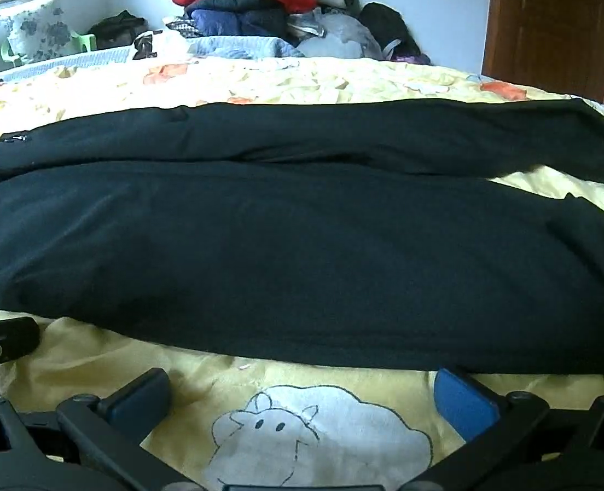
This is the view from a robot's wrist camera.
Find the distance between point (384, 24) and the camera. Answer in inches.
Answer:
Around 79 inches.
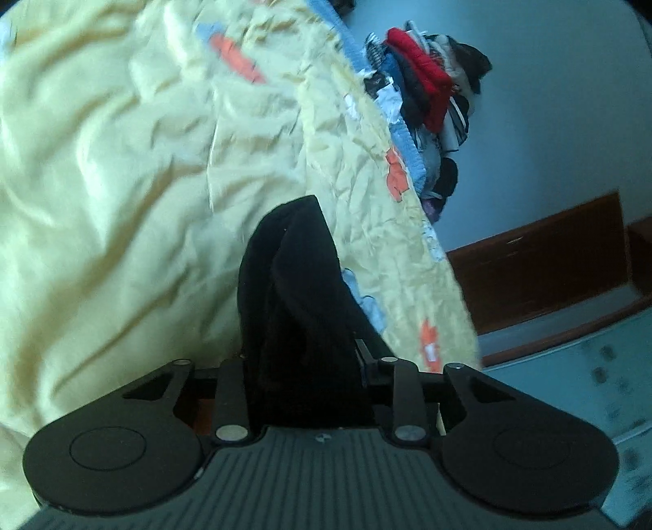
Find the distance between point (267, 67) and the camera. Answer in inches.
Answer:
Around 10 inches.
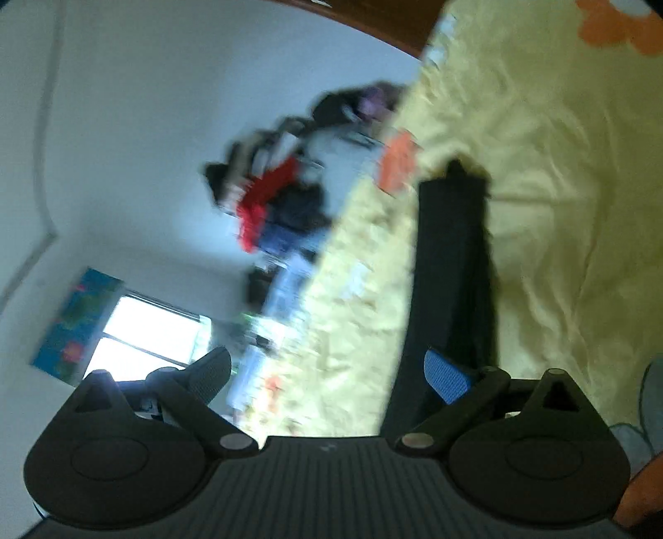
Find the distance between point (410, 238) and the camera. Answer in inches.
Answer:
Around 9 inches.
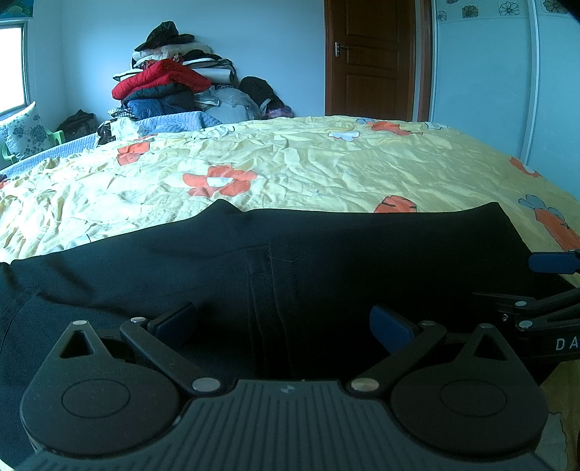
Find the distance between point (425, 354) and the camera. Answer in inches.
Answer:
Around 3 inches.
